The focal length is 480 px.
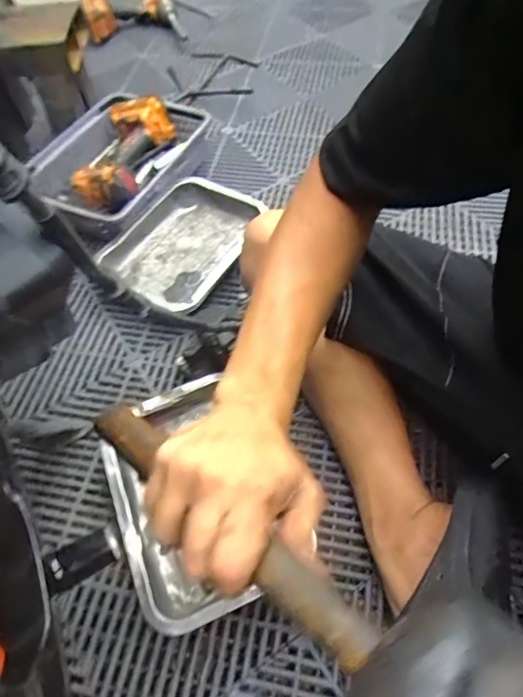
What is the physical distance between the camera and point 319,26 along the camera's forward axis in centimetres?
115.1

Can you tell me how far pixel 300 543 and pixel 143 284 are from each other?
0.546m

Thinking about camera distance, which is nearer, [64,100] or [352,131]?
[352,131]

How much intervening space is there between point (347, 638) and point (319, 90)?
1.071 metres

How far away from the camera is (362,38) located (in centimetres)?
113.0

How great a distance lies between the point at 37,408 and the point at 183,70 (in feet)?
2.684

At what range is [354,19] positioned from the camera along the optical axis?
1170 millimetres

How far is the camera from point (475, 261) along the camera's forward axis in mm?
549

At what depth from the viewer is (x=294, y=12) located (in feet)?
3.953

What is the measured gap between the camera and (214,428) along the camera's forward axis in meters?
0.311

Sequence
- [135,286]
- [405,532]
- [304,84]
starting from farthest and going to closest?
1. [304,84]
2. [135,286]
3. [405,532]

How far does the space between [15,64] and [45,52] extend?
5.2 centimetres

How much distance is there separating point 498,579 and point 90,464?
1.494 ft

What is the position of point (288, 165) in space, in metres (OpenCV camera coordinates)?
(0.051, -0.343, 0.895)

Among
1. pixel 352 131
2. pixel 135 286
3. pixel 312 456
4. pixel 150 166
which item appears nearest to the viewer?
pixel 352 131

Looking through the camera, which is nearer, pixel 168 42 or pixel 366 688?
pixel 366 688

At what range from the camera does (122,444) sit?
36.1cm

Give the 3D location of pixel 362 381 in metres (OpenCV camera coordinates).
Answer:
(0.112, 0.036, 0.525)

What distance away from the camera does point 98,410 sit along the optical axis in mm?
628

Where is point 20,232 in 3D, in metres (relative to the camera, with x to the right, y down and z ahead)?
(-0.146, -0.070, 0.290)

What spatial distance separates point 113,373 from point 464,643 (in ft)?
1.841

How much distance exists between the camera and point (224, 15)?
1.164 meters

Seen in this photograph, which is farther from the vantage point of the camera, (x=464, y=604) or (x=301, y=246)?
(x=301, y=246)
